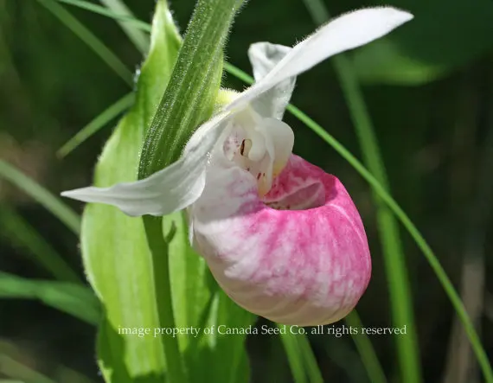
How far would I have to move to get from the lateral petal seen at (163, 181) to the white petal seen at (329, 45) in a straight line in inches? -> 1.8 inches or so.
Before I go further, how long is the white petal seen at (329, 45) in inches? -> Estimated 1.7 inches.
